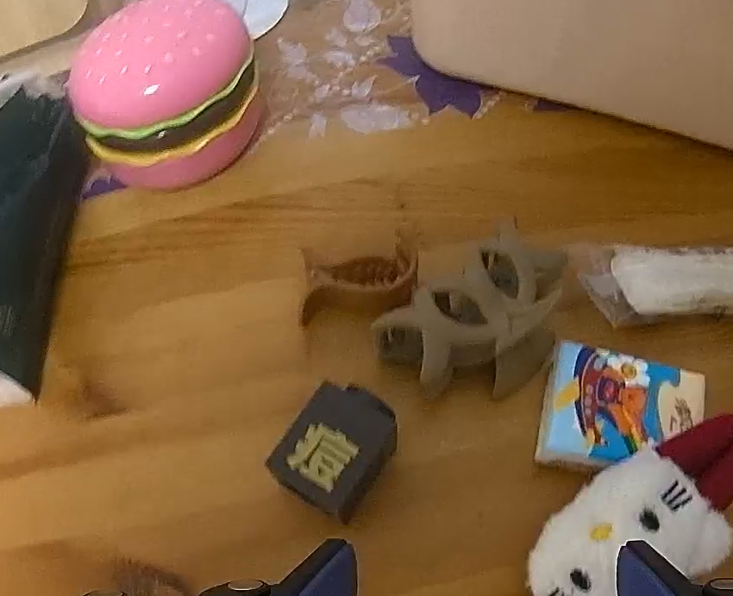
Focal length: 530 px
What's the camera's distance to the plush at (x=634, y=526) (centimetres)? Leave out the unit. 14.6
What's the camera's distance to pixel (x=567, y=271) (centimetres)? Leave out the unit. 24.0
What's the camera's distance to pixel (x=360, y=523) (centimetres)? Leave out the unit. 19.9
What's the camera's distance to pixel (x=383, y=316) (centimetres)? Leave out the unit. 23.5
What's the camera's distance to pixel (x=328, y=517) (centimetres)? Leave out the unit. 20.0
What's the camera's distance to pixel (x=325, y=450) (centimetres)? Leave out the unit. 20.0
